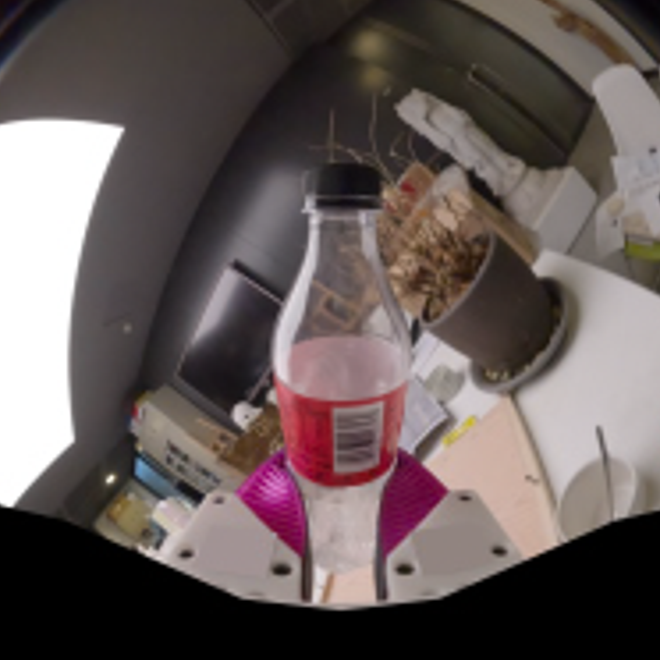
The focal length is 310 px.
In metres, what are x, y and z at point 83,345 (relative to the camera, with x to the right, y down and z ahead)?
(-2.212, 0.145, 2.091)

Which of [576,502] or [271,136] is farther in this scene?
[271,136]

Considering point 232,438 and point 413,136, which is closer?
point 413,136

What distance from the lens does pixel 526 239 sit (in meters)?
0.719

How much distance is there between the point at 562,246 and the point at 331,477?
2202 mm

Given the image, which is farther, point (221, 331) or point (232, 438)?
point (232, 438)

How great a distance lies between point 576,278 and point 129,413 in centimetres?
464.2

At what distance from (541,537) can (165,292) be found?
11.552 ft

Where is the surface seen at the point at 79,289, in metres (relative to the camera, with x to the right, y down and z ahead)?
(-1.902, -0.303, 1.737)

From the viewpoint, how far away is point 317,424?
9.2cm

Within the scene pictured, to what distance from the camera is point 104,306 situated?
2173 millimetres

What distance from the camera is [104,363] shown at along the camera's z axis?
8.434 feet

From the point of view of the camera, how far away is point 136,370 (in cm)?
337.8

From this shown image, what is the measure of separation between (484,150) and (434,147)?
1.894 feet

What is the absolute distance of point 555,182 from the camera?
1.490m

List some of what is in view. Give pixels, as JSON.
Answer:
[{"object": "bright window", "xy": [23, 271]}, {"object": "white kettle-like jug", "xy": [590, 502]}, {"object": "cluttered table", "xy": [615, 356]}, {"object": "clear plastic bottle", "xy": [342, 342]}]

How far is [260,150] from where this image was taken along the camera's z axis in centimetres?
243.9

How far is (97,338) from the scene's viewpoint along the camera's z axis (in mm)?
2274
